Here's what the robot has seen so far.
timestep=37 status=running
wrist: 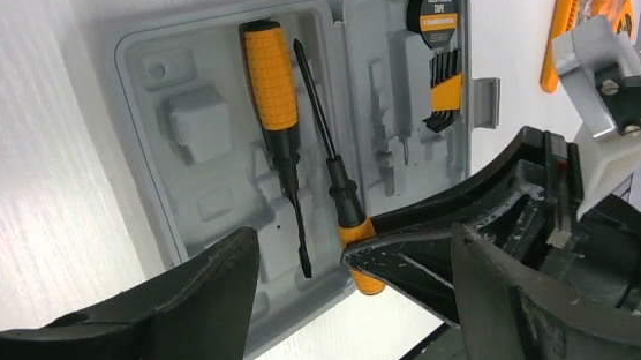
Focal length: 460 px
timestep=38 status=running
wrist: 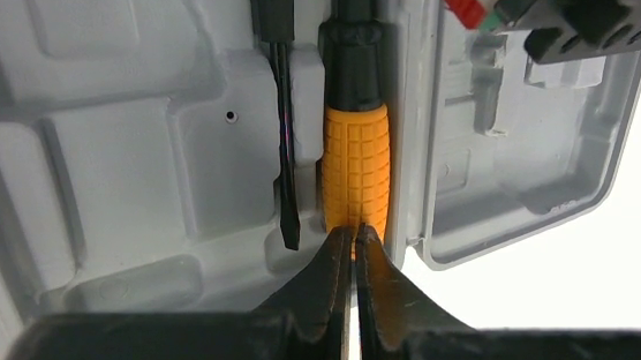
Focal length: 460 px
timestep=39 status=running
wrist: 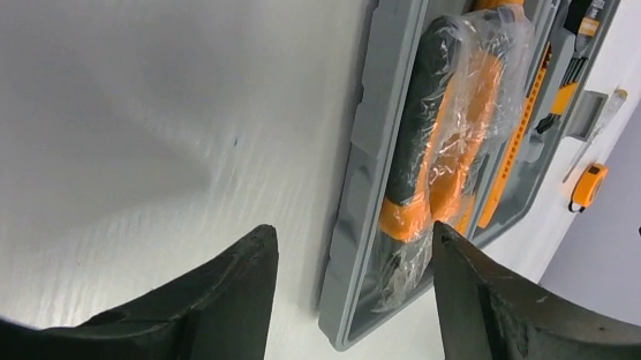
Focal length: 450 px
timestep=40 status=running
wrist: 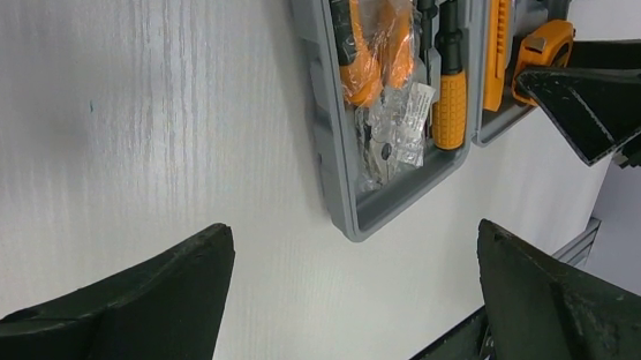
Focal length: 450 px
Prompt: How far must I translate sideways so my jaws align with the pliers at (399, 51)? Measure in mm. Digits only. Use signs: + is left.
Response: -22

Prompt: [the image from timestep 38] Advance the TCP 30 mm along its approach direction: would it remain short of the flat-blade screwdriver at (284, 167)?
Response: no

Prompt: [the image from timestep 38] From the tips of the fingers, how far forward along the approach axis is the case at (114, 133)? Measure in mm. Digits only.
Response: 7

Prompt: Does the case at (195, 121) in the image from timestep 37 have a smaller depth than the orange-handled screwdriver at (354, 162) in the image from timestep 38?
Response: no

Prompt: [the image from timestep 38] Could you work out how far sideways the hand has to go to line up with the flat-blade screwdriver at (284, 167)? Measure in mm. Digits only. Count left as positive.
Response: 22

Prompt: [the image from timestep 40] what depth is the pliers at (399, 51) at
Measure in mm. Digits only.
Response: 221

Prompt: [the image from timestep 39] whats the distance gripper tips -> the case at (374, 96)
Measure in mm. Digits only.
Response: 56

